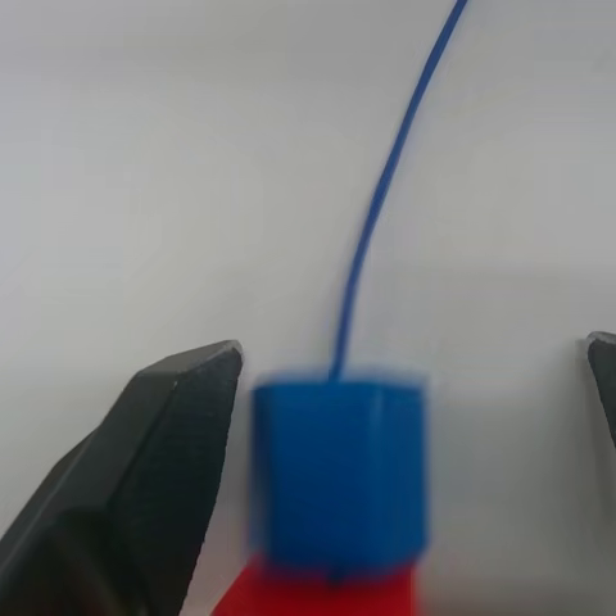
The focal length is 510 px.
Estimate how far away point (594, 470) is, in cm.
9.4
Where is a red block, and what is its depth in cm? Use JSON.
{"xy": [257, 593], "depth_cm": 7.7}
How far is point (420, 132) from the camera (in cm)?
11.1
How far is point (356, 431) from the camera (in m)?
0.080
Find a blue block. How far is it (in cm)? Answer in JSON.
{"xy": [339, 445], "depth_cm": 8.0}
